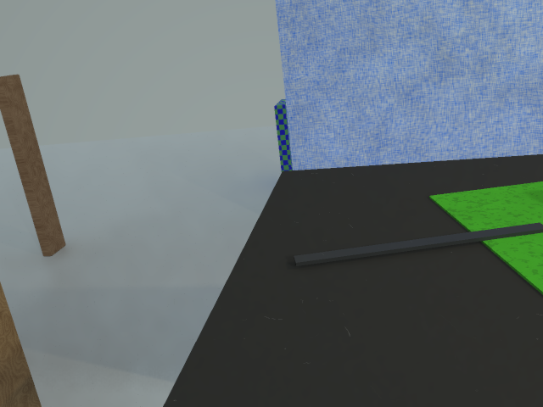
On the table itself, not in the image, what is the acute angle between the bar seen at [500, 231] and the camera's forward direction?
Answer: 88°
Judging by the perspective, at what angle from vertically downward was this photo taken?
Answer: 71°
